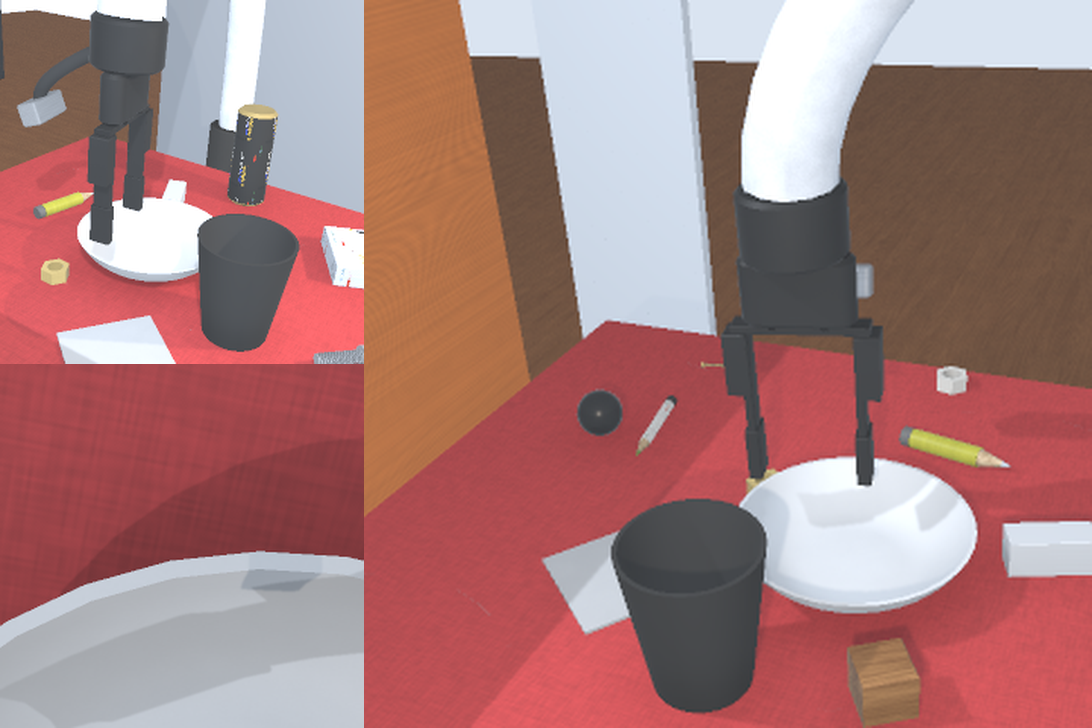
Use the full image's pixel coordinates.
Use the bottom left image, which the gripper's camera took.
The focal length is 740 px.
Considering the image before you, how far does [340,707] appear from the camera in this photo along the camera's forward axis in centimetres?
16.5

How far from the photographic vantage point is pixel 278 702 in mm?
164

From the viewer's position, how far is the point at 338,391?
0.15m

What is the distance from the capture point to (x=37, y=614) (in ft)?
0.39
